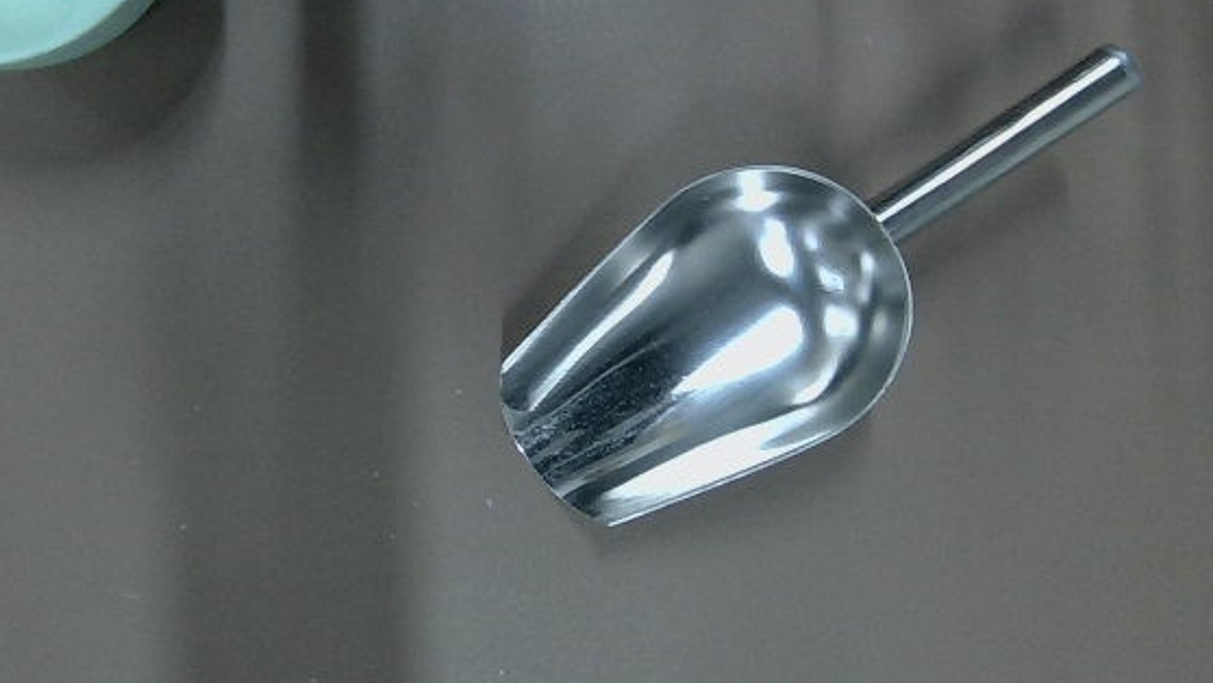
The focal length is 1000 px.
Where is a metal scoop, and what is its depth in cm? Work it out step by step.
Location: (738, 329)
Endpoints: (787, 168), (884, 389)
Size in pixels = sqrt((884 - 787)^2 + (389 - 168)^2) = 241 px
True size ≈ 8.1 cm
Distance from the camera = focal length * true size / size in pixels = 1000 * 8.1 / 241 = 33.6 cm
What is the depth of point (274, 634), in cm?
37.4
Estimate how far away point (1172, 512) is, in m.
0.370
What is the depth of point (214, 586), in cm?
37.5
